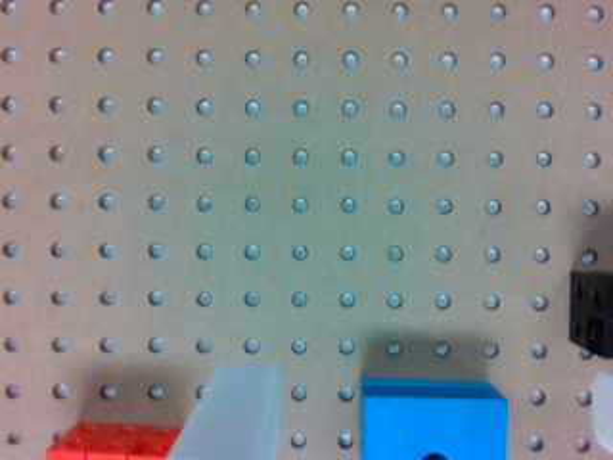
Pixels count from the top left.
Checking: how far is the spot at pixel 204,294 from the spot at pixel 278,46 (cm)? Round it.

14 cm

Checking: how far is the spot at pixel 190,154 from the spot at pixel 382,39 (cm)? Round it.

12 cm

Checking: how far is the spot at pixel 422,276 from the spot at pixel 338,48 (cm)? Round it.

13 cm

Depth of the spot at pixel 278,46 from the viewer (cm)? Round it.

31 cm

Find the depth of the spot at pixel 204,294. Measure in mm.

311 mm

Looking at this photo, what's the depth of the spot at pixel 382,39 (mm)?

307 mm

